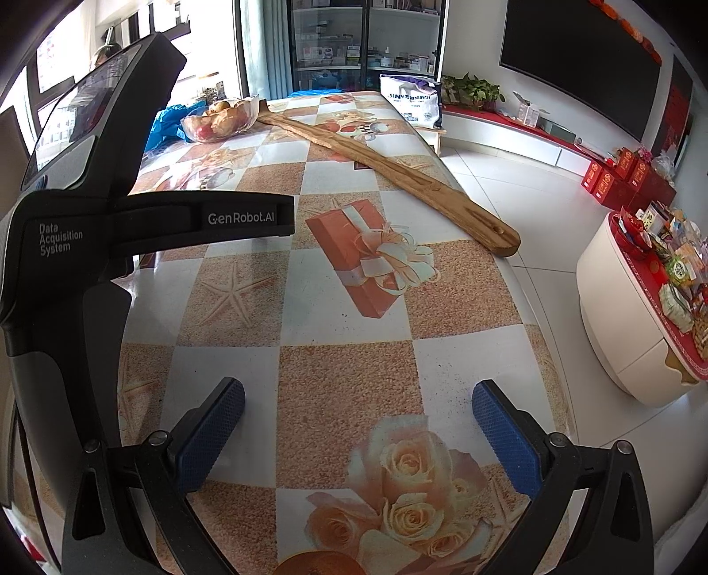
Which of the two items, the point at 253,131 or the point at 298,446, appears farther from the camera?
the point at 253,131

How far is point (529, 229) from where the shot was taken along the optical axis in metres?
1.101

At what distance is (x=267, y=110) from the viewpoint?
368 mm

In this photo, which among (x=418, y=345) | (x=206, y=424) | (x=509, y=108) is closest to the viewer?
(x=206, y=424)

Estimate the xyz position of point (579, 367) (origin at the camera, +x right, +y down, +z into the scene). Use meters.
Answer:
(0.767, 0.224, 0.687)

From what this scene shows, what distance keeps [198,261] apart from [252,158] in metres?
0.163

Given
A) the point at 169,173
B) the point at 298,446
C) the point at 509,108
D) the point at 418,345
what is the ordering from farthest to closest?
the point at 509,108, the point at 169,173, the point at 418,345, the point at 298,446

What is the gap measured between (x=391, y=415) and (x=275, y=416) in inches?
1.97

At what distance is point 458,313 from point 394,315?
0.034 m

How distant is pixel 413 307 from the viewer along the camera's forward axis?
0.461 ft

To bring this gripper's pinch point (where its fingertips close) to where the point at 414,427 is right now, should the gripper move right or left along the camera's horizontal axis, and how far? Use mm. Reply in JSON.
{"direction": "right", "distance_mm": 23}

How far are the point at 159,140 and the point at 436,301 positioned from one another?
0.517 meters

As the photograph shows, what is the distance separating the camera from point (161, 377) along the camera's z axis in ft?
0.368

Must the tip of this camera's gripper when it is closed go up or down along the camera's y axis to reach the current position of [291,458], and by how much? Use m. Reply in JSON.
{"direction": "down", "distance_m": 0.027}

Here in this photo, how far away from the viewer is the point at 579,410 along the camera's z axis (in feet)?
1.969

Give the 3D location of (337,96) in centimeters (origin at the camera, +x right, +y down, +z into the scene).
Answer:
(-3.9, -41.5, 43.5)

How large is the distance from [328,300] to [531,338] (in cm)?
11.2

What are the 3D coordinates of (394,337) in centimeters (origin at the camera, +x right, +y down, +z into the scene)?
(1.8, 1.7, 13.0)

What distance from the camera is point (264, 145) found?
0.913 ft

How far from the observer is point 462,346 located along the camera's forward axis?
0.410 feet

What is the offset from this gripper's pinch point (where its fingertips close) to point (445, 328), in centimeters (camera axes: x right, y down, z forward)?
(4.4, -2.3, 0.3)

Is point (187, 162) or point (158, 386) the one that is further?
point (187, 162)

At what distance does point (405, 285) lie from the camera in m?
0.149

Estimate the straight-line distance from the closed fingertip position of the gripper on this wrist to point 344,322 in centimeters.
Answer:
2.8

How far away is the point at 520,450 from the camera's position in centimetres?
6.5

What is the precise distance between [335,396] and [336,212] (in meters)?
0.131
